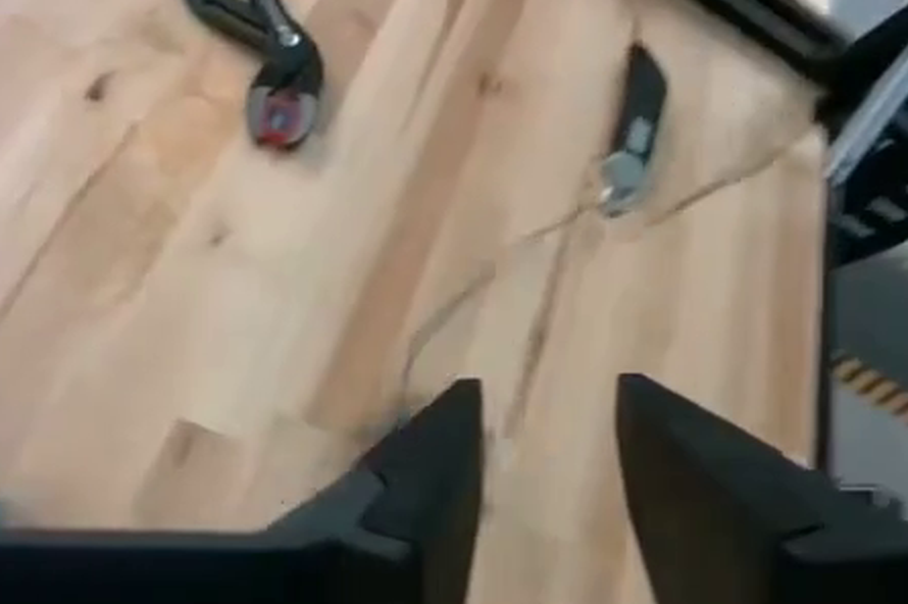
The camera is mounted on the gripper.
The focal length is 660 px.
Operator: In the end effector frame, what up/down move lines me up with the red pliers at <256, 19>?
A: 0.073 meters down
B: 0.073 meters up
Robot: B: 0.073 meters up
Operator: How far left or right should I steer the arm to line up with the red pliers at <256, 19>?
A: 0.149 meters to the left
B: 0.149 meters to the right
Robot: A: 0.149 meters to the left
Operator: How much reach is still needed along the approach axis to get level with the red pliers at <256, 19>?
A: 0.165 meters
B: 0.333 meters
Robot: B: 0.333 meters
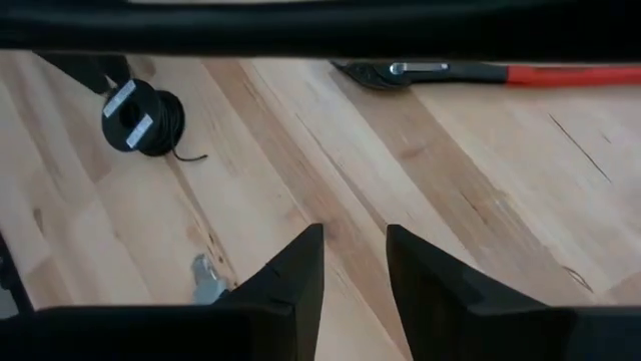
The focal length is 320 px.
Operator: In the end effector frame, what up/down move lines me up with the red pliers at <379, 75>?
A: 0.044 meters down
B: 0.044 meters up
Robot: B: 0.044 meters up
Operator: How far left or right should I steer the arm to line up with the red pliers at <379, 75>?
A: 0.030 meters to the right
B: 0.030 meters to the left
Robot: A: 0.030 meters to the right
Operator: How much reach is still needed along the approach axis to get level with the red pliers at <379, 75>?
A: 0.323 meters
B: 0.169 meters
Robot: B: 0.169 meters
